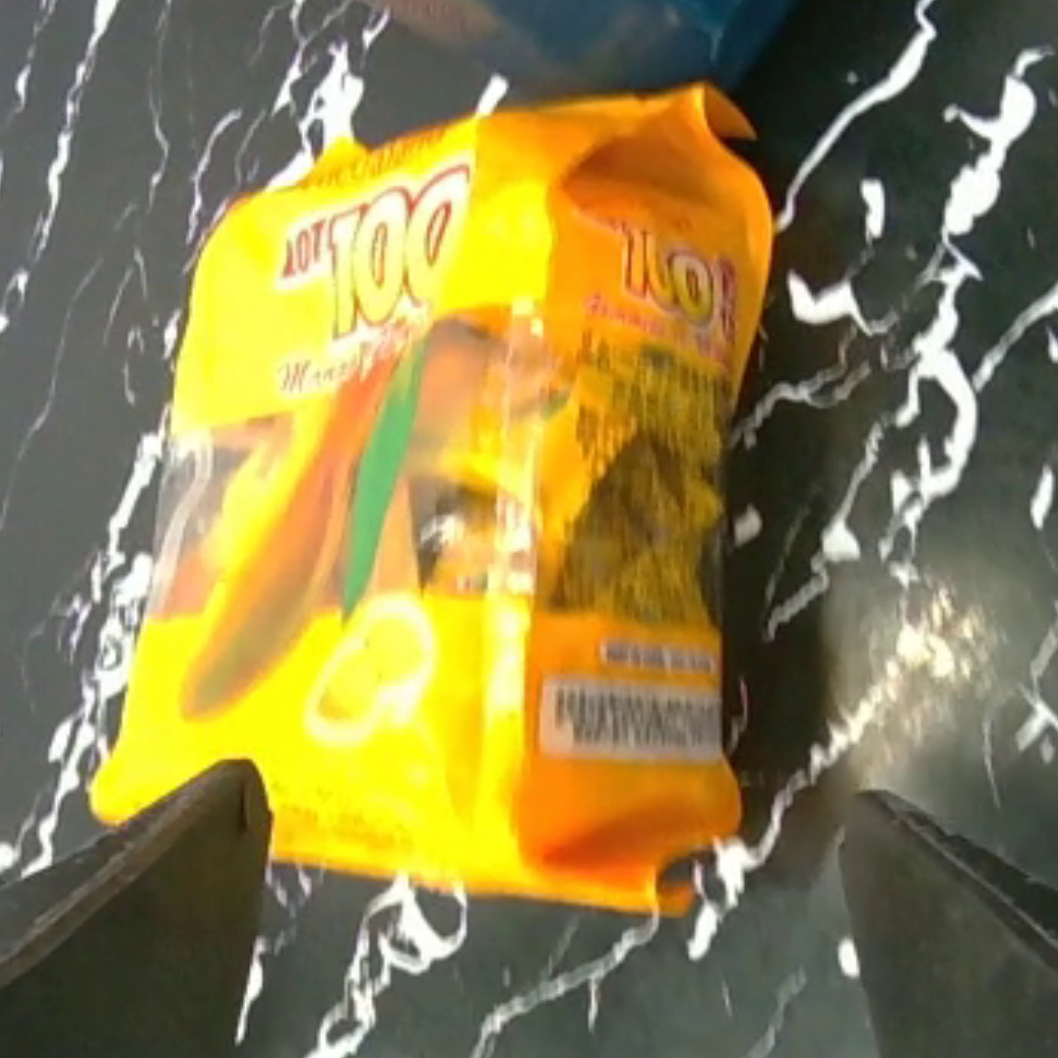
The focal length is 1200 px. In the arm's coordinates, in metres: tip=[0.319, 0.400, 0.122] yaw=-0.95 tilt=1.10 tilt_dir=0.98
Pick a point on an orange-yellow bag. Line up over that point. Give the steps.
Orange-yellow bag: at (464, 346)
Where the gripper would land: (858, 809)
Error right in the image: about -0.039 m
Error up in the image: about 0.081 m
Image right, in the arm's axes = (cos(yaw), sin(yaw)) = (cos(-0.95), sin(-0.95)) = (0.582, -0.813)
Image up, in the arm's axes = (-sin(yaw), cos(yaw)) = (0.813, 0.582)
Move = error right * image right + error up * image up = -0.039 * (0.582, -0.813) + 0.081 * (0.813, 0.582) = (0.043, 0.079) m
Goal = tip + move = (0.319, 0.400) + (0.043, 0.079) = (0.362, 0.479) m
Length of the move = sqrt(0.043^2 + 0.079^2) = 0.090 m
Lined up already (within 0.02 m)? 0.090 >= 0.02, so no
